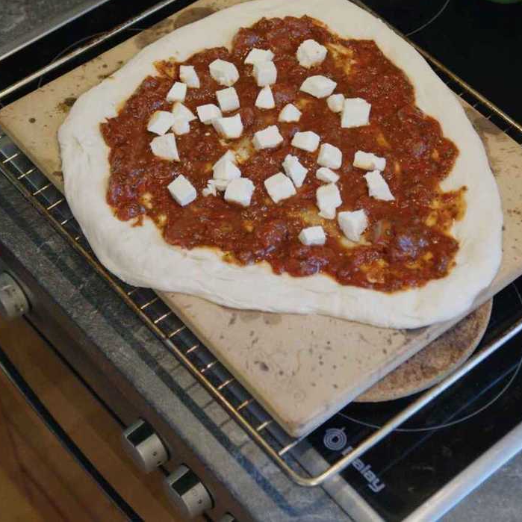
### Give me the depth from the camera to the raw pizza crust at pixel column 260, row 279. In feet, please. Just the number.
4

